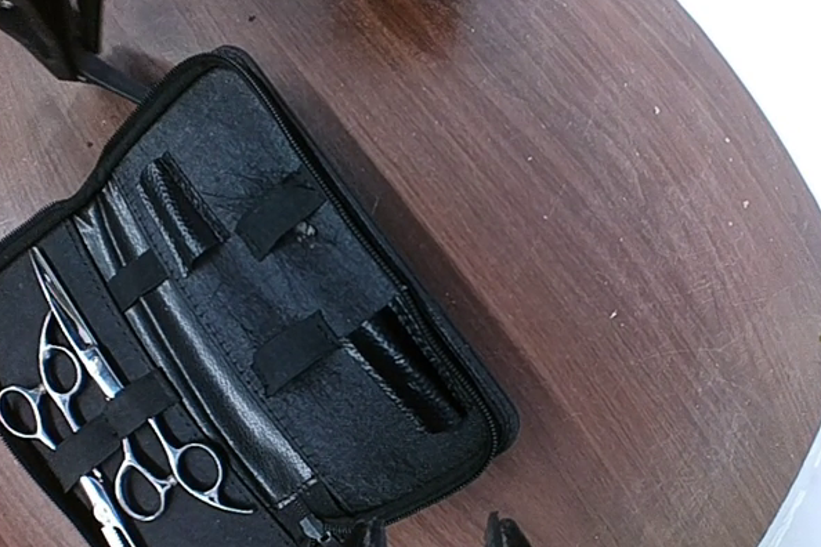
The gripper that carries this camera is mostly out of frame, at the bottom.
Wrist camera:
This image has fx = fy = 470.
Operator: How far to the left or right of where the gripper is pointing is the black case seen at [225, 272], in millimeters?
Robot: 89 mm left
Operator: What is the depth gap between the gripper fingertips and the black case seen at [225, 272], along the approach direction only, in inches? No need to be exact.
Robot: 4 in
